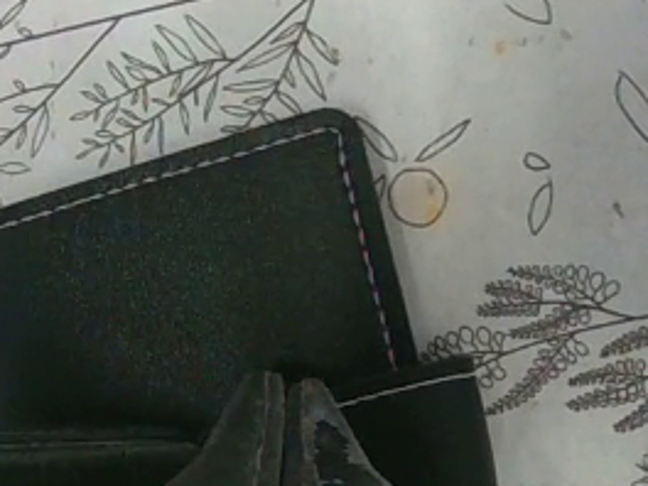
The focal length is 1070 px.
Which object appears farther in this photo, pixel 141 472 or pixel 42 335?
pixel 42 335

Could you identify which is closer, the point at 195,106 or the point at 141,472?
the point at 141,472

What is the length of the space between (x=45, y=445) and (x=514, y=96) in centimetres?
8.4

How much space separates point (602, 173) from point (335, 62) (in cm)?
4.5

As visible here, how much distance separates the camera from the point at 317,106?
16.9 centimetres

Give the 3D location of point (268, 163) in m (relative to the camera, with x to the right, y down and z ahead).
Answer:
(-0.009, -0.012, 0.163)

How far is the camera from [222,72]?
0.175 meters

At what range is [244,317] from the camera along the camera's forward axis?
160 mm

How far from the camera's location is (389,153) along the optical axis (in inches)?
6.52

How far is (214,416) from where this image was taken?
159 mm

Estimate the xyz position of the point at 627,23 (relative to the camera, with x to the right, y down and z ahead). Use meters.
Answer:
(0.044, -0.032, 0.155)

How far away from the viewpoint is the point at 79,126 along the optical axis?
183 mm

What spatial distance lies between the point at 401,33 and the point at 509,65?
1.8cm

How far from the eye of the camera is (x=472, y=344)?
16.1 cm

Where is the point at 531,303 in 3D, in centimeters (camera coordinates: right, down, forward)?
(3.1, 0.9, 15.8)

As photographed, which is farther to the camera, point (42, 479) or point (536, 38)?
point (536, 38)

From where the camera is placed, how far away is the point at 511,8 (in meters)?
0.160

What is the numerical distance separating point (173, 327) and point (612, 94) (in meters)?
0.074

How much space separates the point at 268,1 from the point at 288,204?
0.035 meters

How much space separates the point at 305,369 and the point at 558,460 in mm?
39

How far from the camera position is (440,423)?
0.156 m
